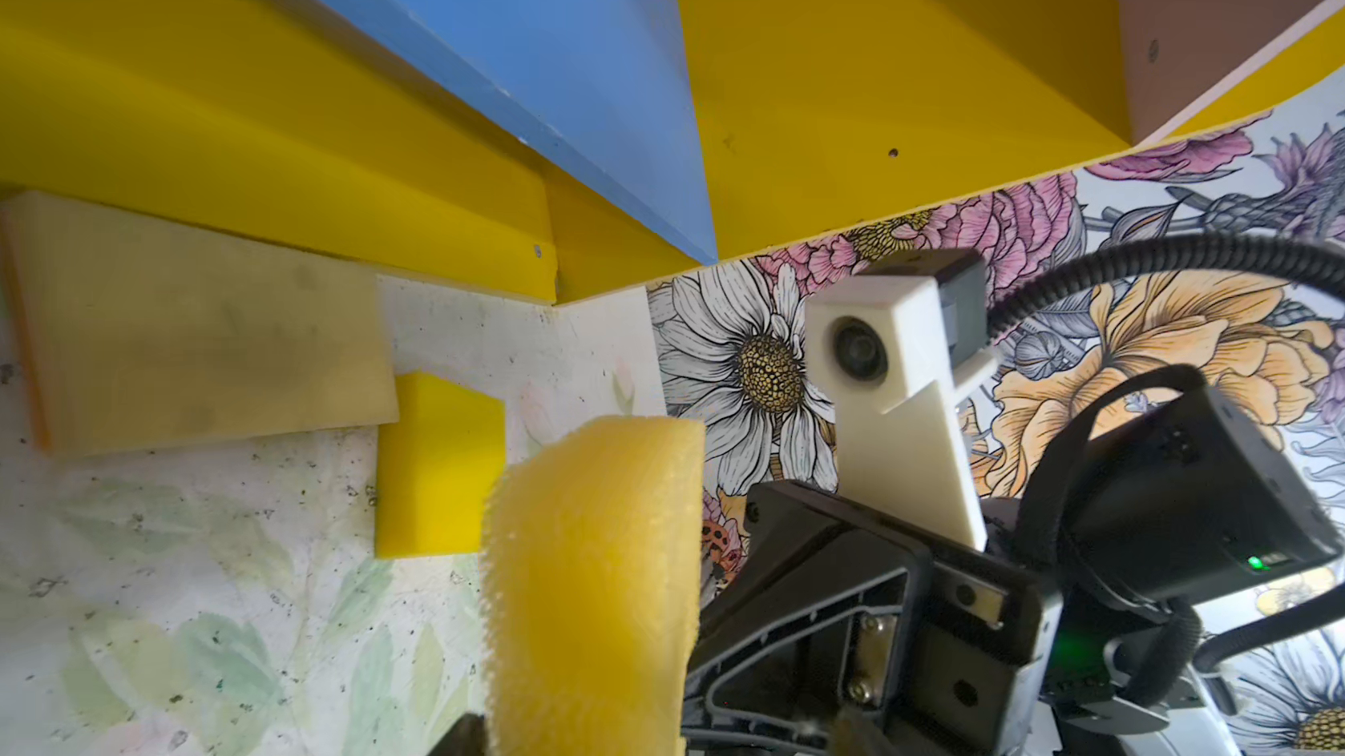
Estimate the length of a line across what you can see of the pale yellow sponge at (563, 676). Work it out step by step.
Actual size ≈ 3.2 cm
Opposite edges: (489, 674), (683, 681)
Size in the image = √((683 − 489)² + (681 − 674)²) = 194 px
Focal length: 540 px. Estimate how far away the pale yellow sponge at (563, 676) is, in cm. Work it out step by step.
Depth = focal length × actual size / size in the image = 540 × 3.2 / 194 = 8.9 cm
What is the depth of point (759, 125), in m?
0.38
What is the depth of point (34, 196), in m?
0.15
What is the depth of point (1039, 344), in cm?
63.3
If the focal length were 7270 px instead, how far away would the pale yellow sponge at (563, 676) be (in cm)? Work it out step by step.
Depth = focal length × actual size / size in the image = 7270 × 3.2 / 194 = 119.9 cm
